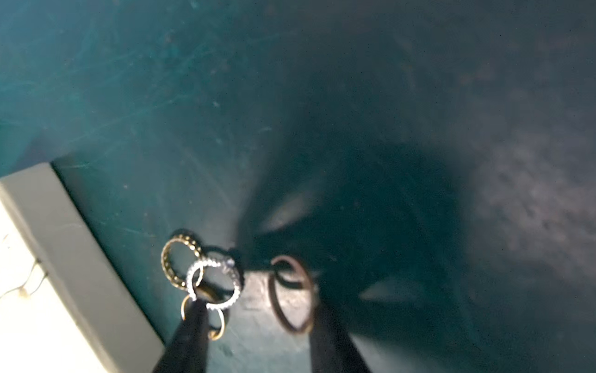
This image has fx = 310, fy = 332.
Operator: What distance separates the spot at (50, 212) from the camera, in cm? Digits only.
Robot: 10.9
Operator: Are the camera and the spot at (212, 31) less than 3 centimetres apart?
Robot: no
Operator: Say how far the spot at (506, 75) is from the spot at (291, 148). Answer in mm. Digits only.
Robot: 50
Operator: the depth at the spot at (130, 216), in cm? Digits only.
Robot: 11.2
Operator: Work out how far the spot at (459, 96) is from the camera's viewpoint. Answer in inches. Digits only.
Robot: 2.9
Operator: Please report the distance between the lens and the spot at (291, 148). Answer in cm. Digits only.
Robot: 8.7
